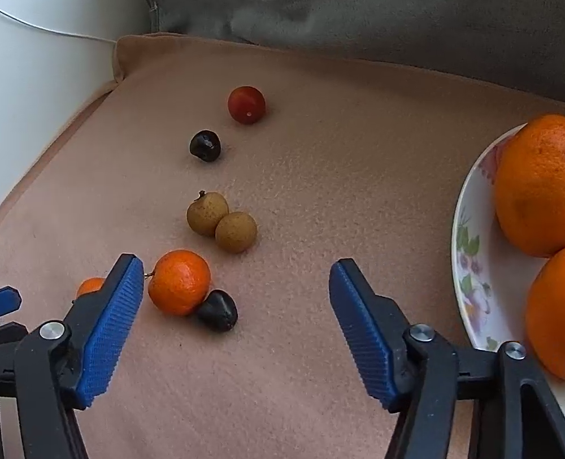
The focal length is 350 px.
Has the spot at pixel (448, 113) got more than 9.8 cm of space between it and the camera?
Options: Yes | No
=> Yes
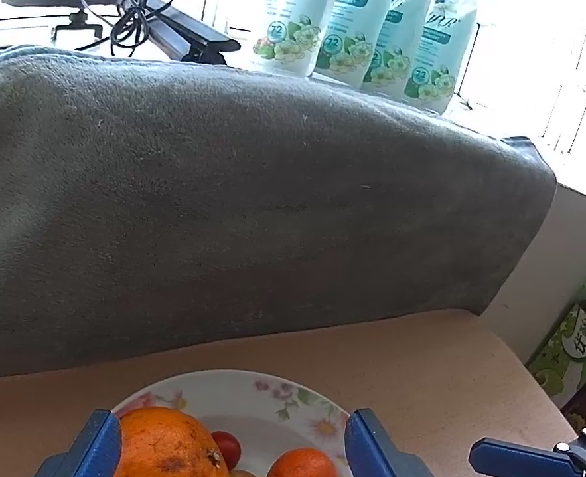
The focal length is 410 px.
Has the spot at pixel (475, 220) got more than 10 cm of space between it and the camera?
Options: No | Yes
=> Yes
